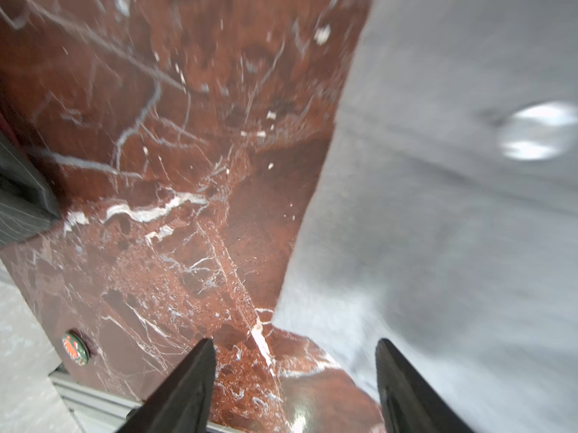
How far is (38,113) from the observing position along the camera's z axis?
20.9cm

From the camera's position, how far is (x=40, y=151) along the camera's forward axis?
0.225 meters

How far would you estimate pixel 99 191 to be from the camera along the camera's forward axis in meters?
0.212

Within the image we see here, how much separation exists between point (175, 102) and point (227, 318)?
155 mm

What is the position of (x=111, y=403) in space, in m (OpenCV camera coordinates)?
(-0.261, 0.258, 0.366)

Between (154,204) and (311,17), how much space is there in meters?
0.160

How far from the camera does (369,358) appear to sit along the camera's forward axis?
15.6 cm

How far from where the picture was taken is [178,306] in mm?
224

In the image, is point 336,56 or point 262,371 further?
point 262,371

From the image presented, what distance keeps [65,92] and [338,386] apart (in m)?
0.292

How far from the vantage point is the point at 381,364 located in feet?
0.284

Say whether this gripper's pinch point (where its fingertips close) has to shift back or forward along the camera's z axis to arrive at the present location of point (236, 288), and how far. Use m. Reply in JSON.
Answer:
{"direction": "forward", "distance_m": 0.093}

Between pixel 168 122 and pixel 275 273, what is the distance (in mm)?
118

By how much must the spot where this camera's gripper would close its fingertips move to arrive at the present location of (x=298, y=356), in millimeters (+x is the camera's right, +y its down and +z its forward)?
(6, 50, 92)

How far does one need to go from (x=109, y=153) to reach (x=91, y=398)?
1.345 feet

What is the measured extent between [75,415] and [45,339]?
0.463ft

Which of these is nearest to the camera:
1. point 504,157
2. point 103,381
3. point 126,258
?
point 504,157

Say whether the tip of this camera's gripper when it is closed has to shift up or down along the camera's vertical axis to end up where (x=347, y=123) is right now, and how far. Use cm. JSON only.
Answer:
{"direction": "up", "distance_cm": 9.4}

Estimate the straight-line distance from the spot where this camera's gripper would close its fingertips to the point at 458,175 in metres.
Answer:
0.096

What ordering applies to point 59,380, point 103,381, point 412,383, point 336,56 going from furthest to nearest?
1. point 59,380
2. point 103,381
3. point 336,56
4. point 412,383

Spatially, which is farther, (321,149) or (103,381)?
(103,381)

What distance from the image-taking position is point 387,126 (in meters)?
0.110

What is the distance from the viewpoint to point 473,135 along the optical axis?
0.305ft

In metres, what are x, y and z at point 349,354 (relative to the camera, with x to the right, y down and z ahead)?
(0.041, 0.087, 0.163)

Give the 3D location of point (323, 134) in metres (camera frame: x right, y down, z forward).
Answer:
(0.018, -0.040, 0.125)

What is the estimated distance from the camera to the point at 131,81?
16.1cm

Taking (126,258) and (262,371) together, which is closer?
(262,371)
